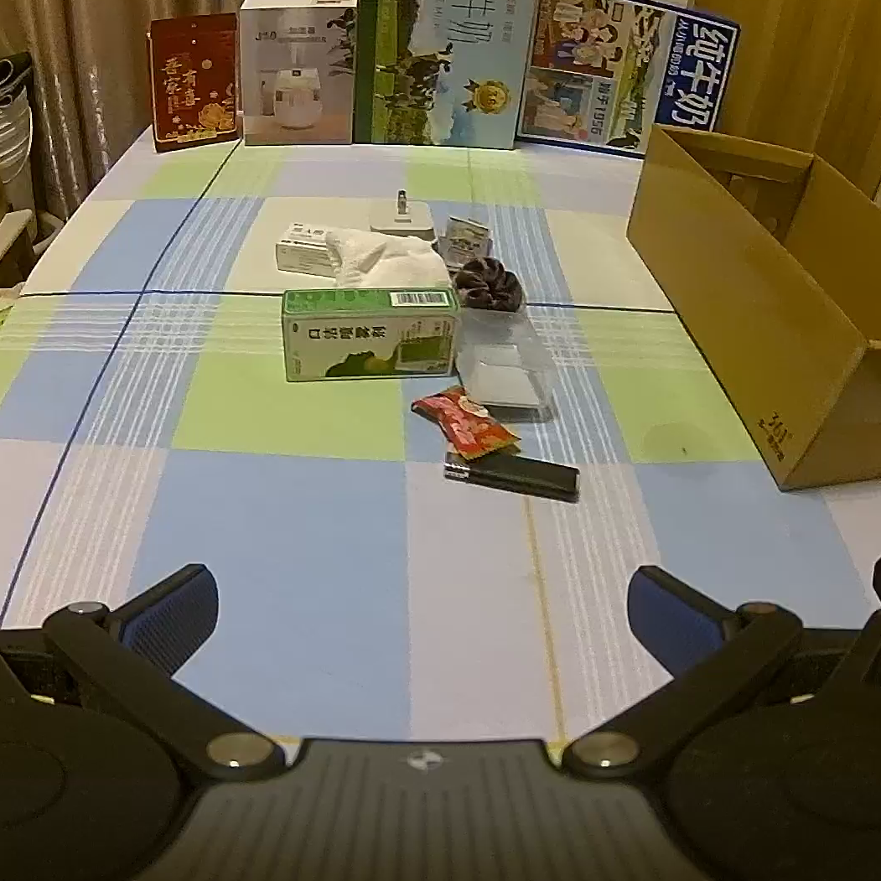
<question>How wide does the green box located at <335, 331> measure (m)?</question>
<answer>~0.059 meters.</answer>
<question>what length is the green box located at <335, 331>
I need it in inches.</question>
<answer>~4.4 inches.</answer>
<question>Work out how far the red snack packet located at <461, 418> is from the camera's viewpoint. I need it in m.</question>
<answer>~0.382 meters.</answer>
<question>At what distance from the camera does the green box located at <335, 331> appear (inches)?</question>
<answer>~15.5 inches.</answer>
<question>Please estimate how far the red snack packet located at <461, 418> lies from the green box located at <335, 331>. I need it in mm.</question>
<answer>~97 millimeters.</answer>
